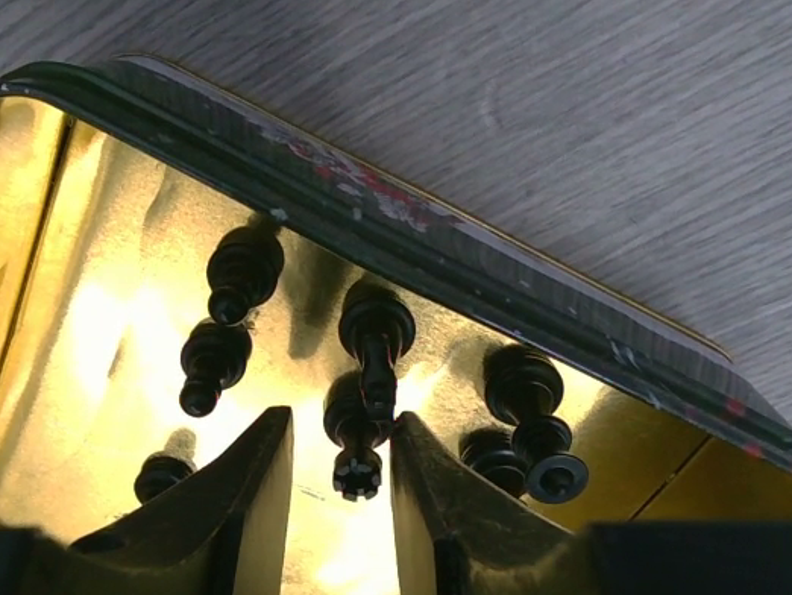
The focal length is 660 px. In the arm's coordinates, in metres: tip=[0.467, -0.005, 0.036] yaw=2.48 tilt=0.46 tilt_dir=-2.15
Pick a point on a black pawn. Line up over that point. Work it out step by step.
Black pawn: at (217, 348)
Where the gripper would land: (339, 393)
Error right in the picture ~ -0.027 m
Error up in the picture ~ 0.014 m
Picture right, in the arm's axes = (cos(yaw), sin(yaw)) = (cos(2.48), sin(2.48)) = (-0.789, 0.614)
Picture up, in the arm's axes = (-sin(yaw), cos(yaw)) = (-0.614, -0.789)
Move = error right * picture right + error up * picture up = -0.027 * (-0.789, 0.614) + 0.014 * (-0.614, -0.789) = (0.013, -0.028) m
Target = tip + move = (0.467, -0.005) + (0.013, -0.028) = (0.480, -0.033) m
Distance to move = sqrt(0.013**2 + (-0.028)**2) = 0.031 m
Lined up already (within 0.02 m)? 0.031 >= 0.02, so no
